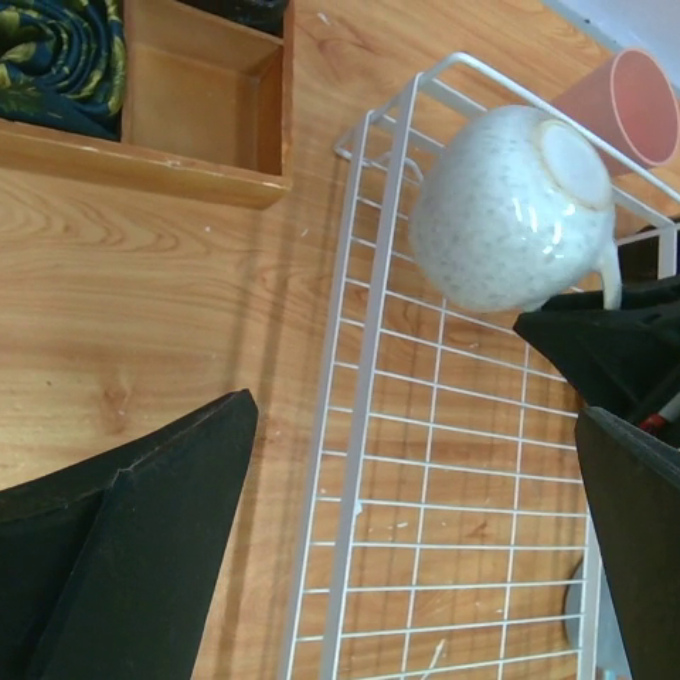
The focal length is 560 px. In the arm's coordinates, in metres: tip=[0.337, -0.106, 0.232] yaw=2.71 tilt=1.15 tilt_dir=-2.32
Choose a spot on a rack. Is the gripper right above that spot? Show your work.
Rack: at (446, 530)
Going straight down, the gripper lands at: (205, 423)
Error right in the image ≈ 0.188 m
Error up in the image ≈ -0.073 m
Image right, in the arm's axes = (cos(yaw), sin(yaw)) = (cos(2.71), sin(2.71)) = (-0.908, 0.418)
Image up, in the arm's axes = (-sin(yaw), cos(yaw)) = (-0.418, -0.908)
Move = error right × image right + error up × image up = 0.188 × (-0.908, 0.418) + (-0.073) × (-0.418, -0.908) = (-0.140, 0.145) m
Target = tip + move = (0.337, -0.106) + (-0.140, 0.145) = (0.197, 0.039) m
Distance to move = √((-0.140)² + 0.145²) = 0.202 m
Lined up (within 0.02 m)? 0.202 ≥ 0.02, so no
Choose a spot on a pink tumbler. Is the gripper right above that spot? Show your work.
Pink tumbler: at (604, 102)
Going straight down, the gripper lands at: (205, 423)
Error right in the image ≈ 0.214 m
Error up in the image ≈ 0.228 m
Image right, in the arm's axes = (cos(yaw), sin(yaw)) = (cos(2.71), sin(2.71)) = (-0.908, 0.418)
Image up, in the arm's axes = (-sin(yaw), cos(yaw)) = (-0.418, -0.908)
Move = error right × image right + error up × image up = 0.214 × (-0.908, 0.418) + 0.228 × (-0.418, -0.908) = (-0.290, -0.118) m
Target = tip + move = (0.337, -0.106) + (-0.290, -0.118) = (0.047, -0.224) m
Distance to move = √((-0.290)² + (-0.118)²) = 0.313 m
Lined up (within 0.02 m)? 0.313 ≥ 0.02, so no
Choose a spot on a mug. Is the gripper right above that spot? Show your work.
Mug: at (513, 216)
Going straight down, the gripper lands at: (205, 423)
Error right in the image ≈ 0.078 m
Error up in the image ≈ 0.092 m
Image right, in the arm's axes = (cos(yaw), sin(yaw)) = (cos(2.71), sin(2.71)) = (-0.908, 0.418)
Image up, in the arm's axes = (-sin(yaw), cos(yaw)) = (-0.418, -0.908)
Move = error right × image right + error up × image up = 0.078 × (-0.908, 0.418) + 0.092 × (-0.418, -0.908) = (-0.109, -0.051) m
Target = tip + move = (0.337, -0.106) + (-0.109, -0.051) = (0.228, -0.157) m
Distance to move = √((-0.109)² + (-0.051)²) = 0.120 m
Lined up (within 0.02 m)? 0.120 ≥ 0.02, so no
